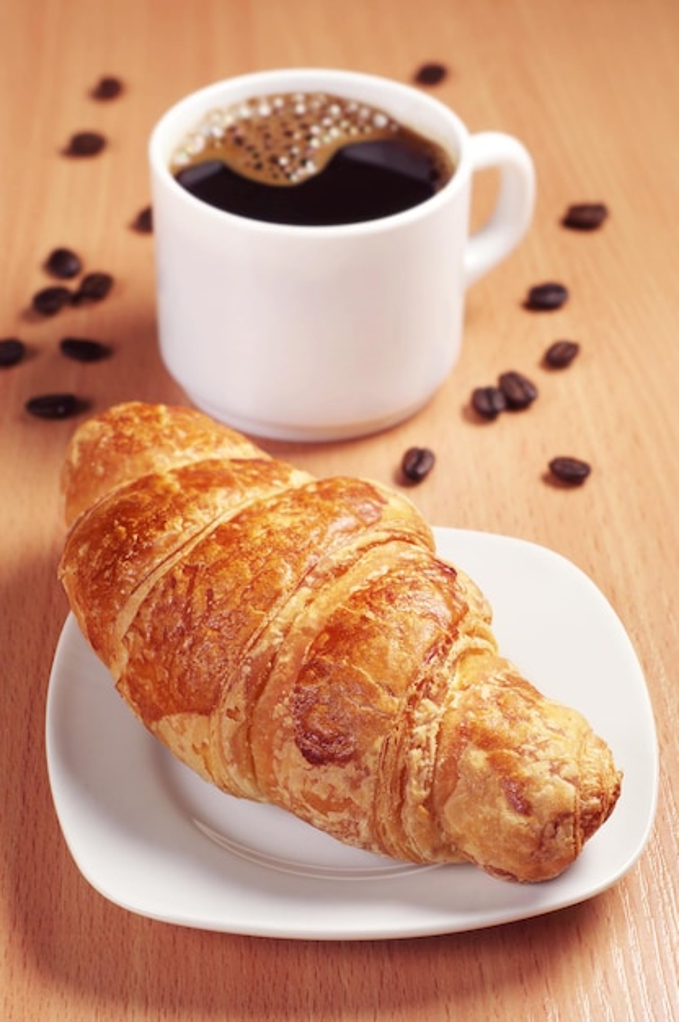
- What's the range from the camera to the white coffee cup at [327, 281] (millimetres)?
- Somewhere near 634 millimetres.
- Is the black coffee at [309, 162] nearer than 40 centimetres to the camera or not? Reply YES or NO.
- NO
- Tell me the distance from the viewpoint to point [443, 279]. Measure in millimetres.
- Somewhere near 656 millimetres.
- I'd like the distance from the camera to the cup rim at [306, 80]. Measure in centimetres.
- It's about 68.5 centimetres away.
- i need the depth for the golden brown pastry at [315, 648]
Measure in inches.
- The depth is 20.8 inches.
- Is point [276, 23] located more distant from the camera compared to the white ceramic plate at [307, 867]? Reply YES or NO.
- YES
